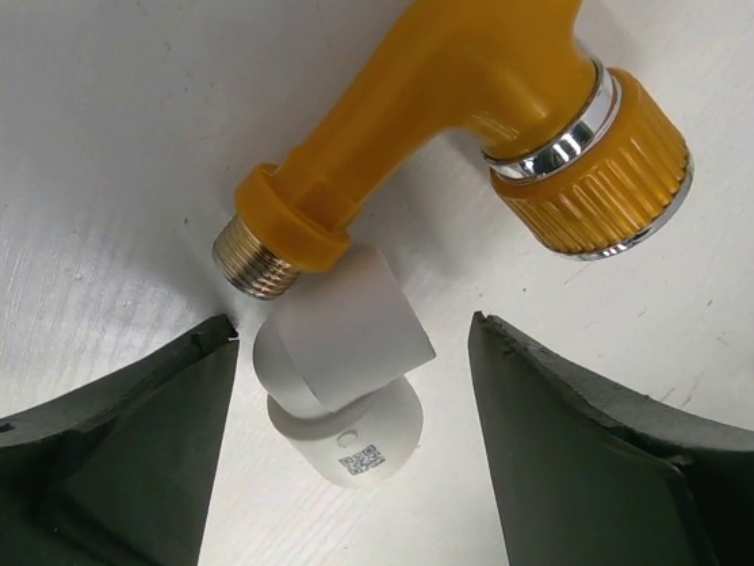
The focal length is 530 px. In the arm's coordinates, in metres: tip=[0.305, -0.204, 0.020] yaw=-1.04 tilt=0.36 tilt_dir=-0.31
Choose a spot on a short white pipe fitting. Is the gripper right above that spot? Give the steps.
Short white pipe fitting: at (341, 359)
Spot straight below the gripper: (351, 325)
Gap right in the picture ≈ -0.009 m
Gap up in the picture ≈ 0.017 m (measured parallel to the ground, though from here the point appears below the landing spot)
Picture right, in the arm's axes = (cos(yaw), sin(yaw)) = (cos(-1.04), sin(-1.04)) = (0.506, -0.862)
Picture up, in the arm's axes = (-sin(yaw), cos(yaw)) = (0.862, 0.506)
Move = gap right × picture right + gap up × picture up = -0.009 × (0.506, -0.862) + 0.017 × (0.862, 0.506) = (0.010, 0.016) m
New position = tip + move = (0.305, -0.204) + (0.010, 0.016) = (0.315, -0.188) m
Distance to move = √(0.010² + 0.016²) = 0.019 m
Lined up (within 0.02 m)? 0.019 < 0.02, so yes
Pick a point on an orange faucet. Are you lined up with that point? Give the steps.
Orange faucet: at (463, 80)
Spot straight below the gripper: (351, 325)
Gap right in the picture ≈ 0.019 m
Gap up in the picture ≈ 0.071 m
Picture right, in the arm's axes = (cos(yaw), sin(yaw)) = (cos(-1.04), sin(-1.04)) = (0.506, -0.862)
Picture up, in the arm's axes = (-sin(yaw), cos(yaw)) = (0.862, 0.506)
Move = gap right × picture right + gap up × picture up = 0.019 × (0.506, -0.862) + 0.071 × (0.862, 0.506) = (0.071, 0.020) m
New position = tip + move = (0.305, -0.204) + (0.071, 0.020) = (0.376, -0.184) m
Distance to move = √(0.071² + 0.020²) = 0.074 m
Lined up (within 0.02 m)? 0.074 ≥ 0.02, so no
